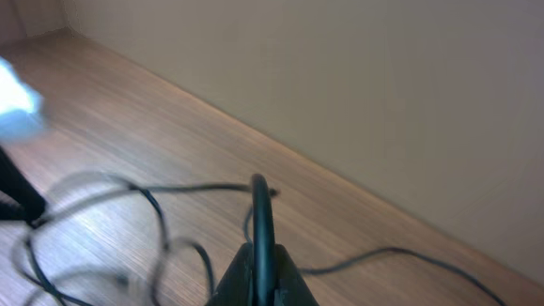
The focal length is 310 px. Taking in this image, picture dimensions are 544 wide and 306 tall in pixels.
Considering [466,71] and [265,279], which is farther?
[466,71]

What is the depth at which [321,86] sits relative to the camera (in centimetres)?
56.0

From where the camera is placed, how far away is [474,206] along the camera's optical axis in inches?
21.61

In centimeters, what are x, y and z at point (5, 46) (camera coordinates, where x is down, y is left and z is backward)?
(-26.4, 66.2, -72.4)

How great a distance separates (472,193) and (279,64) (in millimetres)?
414

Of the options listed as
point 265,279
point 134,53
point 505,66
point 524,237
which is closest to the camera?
point 265,279

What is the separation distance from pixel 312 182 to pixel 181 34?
42.6cm

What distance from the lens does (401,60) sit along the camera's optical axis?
468mm

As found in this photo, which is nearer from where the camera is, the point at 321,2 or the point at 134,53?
the point at 321,2

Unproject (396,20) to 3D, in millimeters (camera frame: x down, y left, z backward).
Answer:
(-192, -180, -439)

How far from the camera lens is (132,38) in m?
0.735

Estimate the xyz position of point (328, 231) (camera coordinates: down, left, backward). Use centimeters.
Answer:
(14.2, -10.2, -56.0)

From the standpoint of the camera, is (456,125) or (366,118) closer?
(456,125)

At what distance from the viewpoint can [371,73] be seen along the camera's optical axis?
502 millimetres

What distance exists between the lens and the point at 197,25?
2.026 feet

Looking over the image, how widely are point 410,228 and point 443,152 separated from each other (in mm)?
171

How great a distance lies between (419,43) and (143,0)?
56.6 centimetres

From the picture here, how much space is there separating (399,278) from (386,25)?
0.412 m

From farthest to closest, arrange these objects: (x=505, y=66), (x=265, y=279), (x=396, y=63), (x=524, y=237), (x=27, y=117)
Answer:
(x=524, y=237) → (x=396, y=63) → (x=505, y=66) → (x=27, y=117) → (x=265, y=279)

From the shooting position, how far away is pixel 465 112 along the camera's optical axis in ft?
1.528

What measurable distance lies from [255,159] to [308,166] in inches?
4.59

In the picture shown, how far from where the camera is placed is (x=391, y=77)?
0.490m

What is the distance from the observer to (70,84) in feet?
2.235
